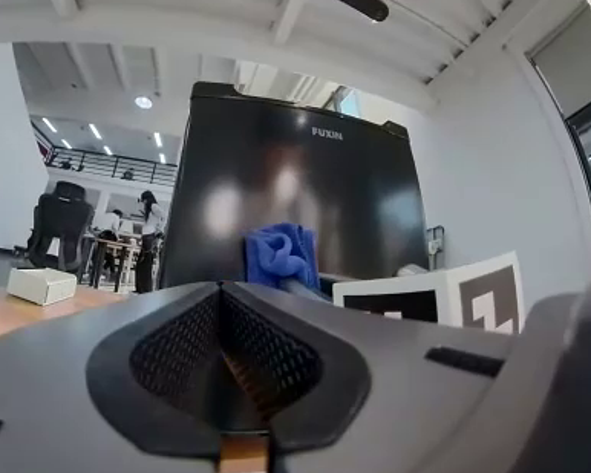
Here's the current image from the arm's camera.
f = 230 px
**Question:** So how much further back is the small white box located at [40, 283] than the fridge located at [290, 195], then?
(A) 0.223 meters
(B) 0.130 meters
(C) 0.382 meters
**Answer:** B

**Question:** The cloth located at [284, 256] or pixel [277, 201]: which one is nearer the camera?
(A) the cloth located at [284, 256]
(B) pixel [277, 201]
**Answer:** A

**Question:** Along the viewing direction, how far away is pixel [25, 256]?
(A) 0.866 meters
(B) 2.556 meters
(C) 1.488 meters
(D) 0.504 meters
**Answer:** B

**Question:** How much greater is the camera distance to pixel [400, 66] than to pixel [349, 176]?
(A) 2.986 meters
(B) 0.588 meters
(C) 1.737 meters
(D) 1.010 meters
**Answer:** C

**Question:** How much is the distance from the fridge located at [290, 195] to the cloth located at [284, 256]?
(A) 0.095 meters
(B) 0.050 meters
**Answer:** A

